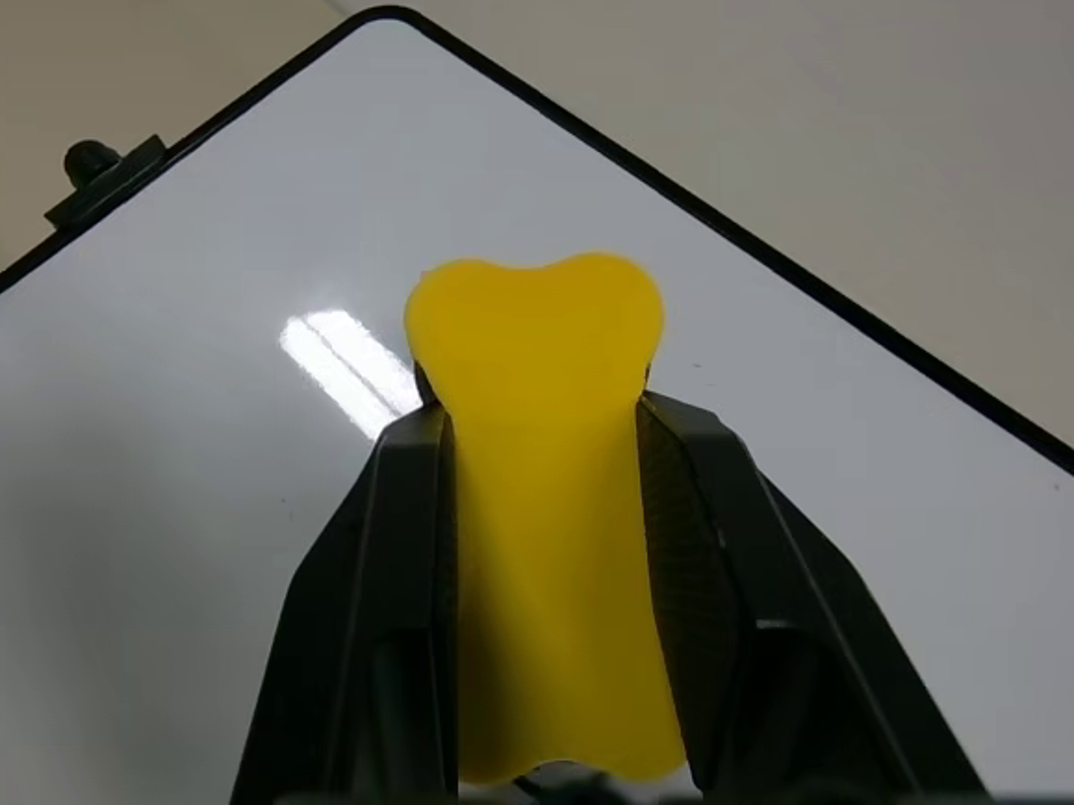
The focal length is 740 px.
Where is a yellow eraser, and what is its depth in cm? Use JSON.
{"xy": [540, 472], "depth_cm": 9.4}
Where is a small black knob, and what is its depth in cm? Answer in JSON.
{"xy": [89, 158], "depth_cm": 17.3}
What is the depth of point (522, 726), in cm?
8.7
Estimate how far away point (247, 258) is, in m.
0.167
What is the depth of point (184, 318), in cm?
16.2
